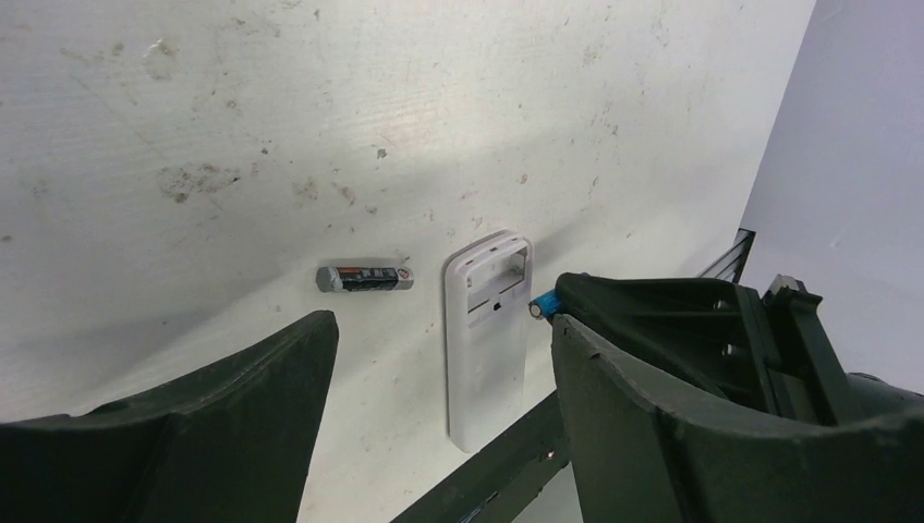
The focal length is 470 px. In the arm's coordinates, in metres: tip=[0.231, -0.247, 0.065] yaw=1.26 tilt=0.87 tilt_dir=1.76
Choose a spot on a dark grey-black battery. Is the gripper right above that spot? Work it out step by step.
Dark grey-black battery: pixel (366, 278)
Where the gripper would land: (343, 260)
Error right in the image: about 0.006 m
Error up in the image: about -0.009 m
Image right, in the arm's axes = (cos(yaw), sin(yaw)) = (cos(1.26), sin(1.26)) = (0.306, 0.952)
Image up, in the arm's axes = (-sin(yaw), cos(yaw)) = (-0.952, 0.306)
Move = error right * image right + error up * image up = 0.006 * (0.306, 0.952) + (-0.009) * (-0.952, 0.306) = (0.010, 0.003) m
New position = tip + move = (0.231, -0.247) + (0.010, 0.003) = (0.241, -0.244) m
Length of the move = sqrt(0.010^2 + 0.003^2) = 0.010 m
Lined up (within 0.02 m)? 0.010 < 0.02, so yes
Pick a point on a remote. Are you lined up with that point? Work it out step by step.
Remote: pixel (487, 349)
Where the gripper would land: (343, 260)
Error right in the image: about 0.069 m
Error up in the image: about -0.073 m
Image right, in the arm's axes = (cos(yaw), sin(yaw)) = (cos(1.26), sin(1.26)) = (0.306, 0.952)
Image up, in the arm's axes = (-sin(yaw), cos(yaw)) = (-0.952, 0.306)
Move = error right * image right + error up * image up = 0.069 * (0.306, 0.952) + (-0.073) * (-0.952, 0.306) = (0.091, 0.043) m
New position = tip + move = (0.231, -0.247) + (0.091, 0.043) = (0.322, -0.204) m
Length of the move = sqrt(0.091^2 + 0.043^2) = 0.101 m
Lined up (within 0.02 m)? 0.101 >= 0.02, so no
